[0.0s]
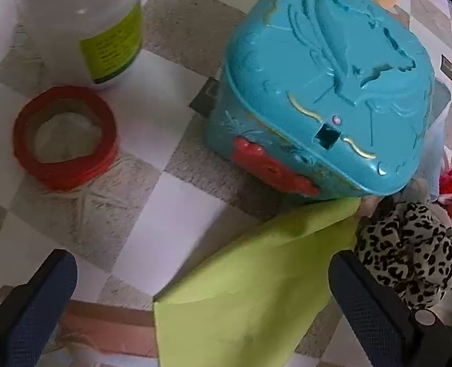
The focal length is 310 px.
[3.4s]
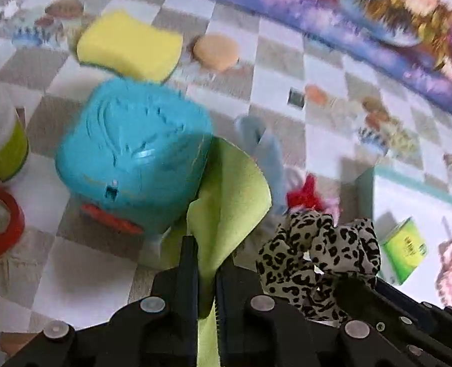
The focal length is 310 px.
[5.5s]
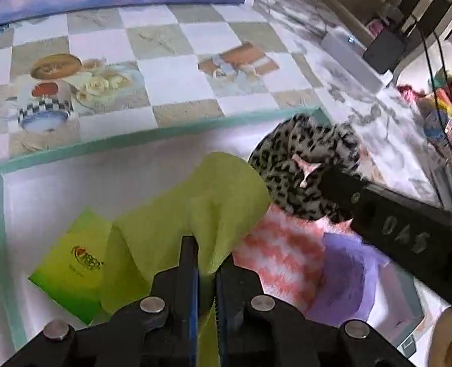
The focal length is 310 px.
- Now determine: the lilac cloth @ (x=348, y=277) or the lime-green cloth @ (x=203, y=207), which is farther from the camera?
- The lilac cloth
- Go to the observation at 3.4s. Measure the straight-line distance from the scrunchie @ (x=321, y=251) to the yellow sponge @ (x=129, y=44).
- 24.6 cm
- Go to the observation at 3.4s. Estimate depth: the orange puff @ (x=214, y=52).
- 31.3 cm
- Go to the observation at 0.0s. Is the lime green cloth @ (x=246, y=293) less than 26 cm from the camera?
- Yes
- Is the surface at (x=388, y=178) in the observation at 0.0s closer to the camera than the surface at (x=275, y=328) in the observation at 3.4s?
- No
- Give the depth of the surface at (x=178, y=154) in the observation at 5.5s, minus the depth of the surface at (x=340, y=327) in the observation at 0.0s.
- 7.9 cm
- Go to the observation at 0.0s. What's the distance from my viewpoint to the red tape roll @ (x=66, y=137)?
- 15.0 cm
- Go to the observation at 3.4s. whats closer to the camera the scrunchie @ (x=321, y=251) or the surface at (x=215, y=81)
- The scrunchie @ (x=321, y=251)
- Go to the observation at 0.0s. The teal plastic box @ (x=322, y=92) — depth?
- 8.8 cm
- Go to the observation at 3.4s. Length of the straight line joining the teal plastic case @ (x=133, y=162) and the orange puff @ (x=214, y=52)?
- 21.0 cm
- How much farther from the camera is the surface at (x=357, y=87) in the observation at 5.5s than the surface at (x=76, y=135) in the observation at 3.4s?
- 23.4 cm
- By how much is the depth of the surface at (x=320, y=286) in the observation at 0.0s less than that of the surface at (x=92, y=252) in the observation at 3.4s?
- 4.9 cm
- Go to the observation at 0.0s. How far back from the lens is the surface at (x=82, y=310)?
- 13.8 cm
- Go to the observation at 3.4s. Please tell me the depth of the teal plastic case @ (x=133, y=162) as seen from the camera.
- 15.5 cm
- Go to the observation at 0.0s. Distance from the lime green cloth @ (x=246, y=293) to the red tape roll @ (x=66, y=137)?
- 12.8 cm
